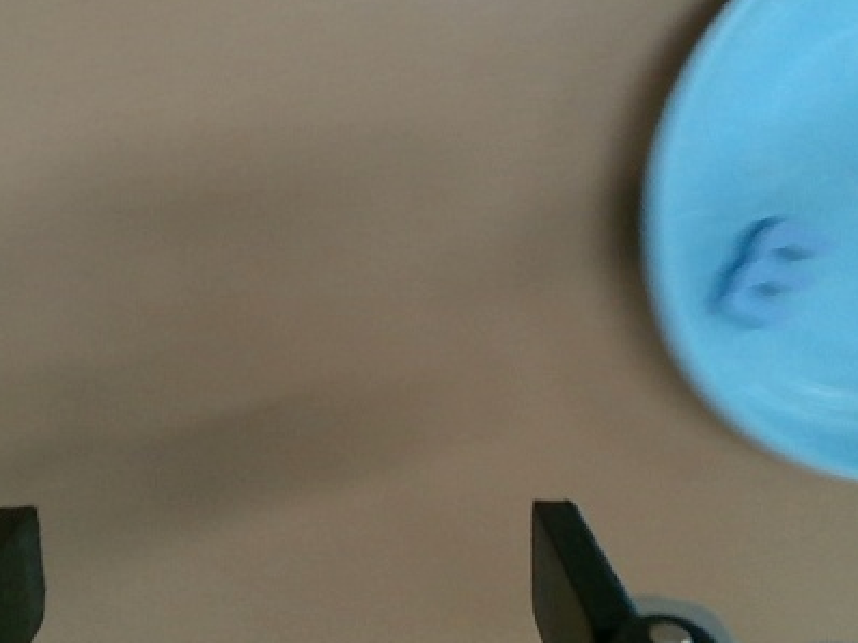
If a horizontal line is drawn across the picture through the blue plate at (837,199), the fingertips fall below it.
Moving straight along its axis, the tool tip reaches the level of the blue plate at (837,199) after 0.11m.
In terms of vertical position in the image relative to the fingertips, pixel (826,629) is further down.
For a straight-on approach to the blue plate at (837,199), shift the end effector 0.18m right and 0.05m up.
